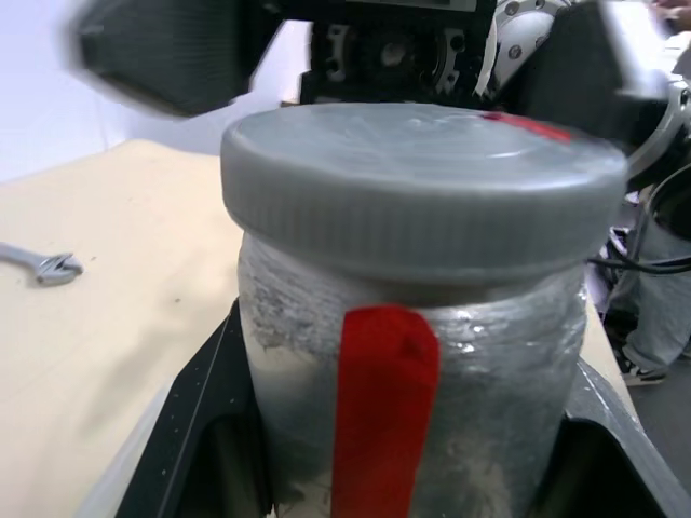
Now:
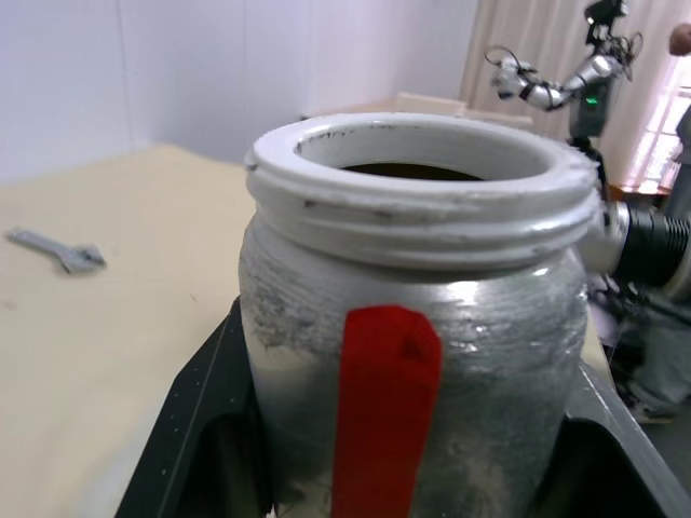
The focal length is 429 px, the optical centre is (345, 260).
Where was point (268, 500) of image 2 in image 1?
on the gripper
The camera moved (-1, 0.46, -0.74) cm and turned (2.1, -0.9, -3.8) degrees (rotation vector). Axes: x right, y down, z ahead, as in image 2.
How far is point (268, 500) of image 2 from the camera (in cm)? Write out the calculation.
In image 1: it moves with the camera, so can't triangulate
Depth: about 6.5 cm
